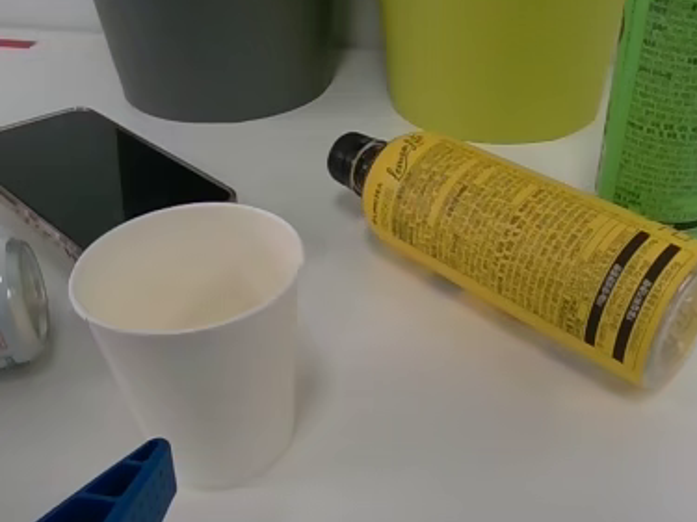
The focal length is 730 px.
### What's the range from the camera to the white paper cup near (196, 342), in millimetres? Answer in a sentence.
The camera sees the white paper cup near (196, 342) at a depth of 210 millimetres.

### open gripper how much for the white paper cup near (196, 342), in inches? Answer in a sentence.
The white paper cup near (196, 342) is approximately 2.5 inches in width.

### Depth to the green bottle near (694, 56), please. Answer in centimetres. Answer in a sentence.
The z-distance from the camera to the green bottle near (694, 56) is 31.5 centimetres.

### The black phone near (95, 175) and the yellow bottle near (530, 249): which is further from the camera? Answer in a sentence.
Of the black phone near (95, 175) and the yellow bottle near (530, 249), the one sitting further away is the black phone.

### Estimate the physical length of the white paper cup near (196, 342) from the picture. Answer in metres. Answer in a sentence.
Physically, the white paper cup near (196, 342) is about 0.100 metres in length.

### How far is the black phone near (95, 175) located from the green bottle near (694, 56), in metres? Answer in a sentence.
The actual distance between the black phone near (95, 175) and the green bottle near (694, 56) is close to 0.299 metres.

